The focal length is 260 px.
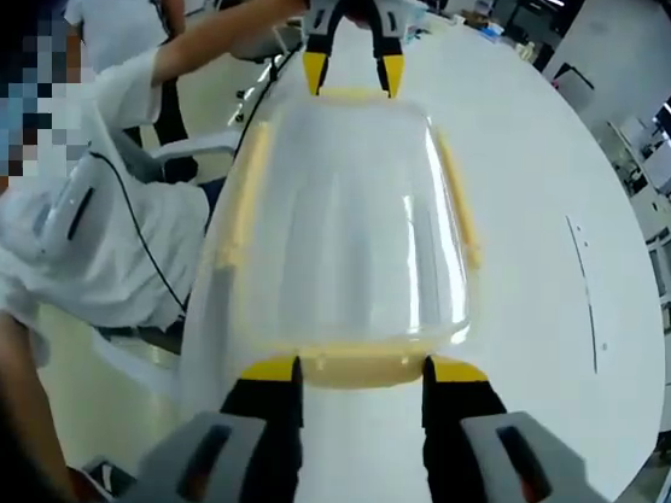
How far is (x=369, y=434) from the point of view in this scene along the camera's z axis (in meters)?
0.189

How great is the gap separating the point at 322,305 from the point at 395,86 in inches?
7.95

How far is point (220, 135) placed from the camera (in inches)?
21.25

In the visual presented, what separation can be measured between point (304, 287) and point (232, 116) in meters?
1.608

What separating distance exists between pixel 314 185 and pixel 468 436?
0.212m

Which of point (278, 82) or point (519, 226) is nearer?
point (519, 226)

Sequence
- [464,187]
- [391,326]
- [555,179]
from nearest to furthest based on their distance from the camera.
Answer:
[391,326] < [464,187] < [555,179]

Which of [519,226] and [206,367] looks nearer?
[206,367]

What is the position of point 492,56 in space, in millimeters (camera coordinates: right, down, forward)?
(684, -898, 723)

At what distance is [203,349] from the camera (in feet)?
0.688

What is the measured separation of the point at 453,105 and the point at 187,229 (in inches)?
23.72

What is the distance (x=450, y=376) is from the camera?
0.270 ft

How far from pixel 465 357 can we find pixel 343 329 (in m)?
0.141

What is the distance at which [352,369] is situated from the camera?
11.3cm

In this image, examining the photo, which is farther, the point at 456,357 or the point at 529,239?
the point at 529,239

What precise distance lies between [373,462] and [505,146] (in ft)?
1.792

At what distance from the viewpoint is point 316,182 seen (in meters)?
0.221

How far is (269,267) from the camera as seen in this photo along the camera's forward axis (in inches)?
8.18

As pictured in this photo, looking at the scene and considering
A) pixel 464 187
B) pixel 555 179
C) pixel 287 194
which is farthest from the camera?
pixel 555 179

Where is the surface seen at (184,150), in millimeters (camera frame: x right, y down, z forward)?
(-401, -258, 538)

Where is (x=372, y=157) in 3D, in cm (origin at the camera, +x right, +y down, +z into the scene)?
(3.3, -8.6, 22.0)

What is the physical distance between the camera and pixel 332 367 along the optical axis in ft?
0.373

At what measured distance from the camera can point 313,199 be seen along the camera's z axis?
22.0 cm
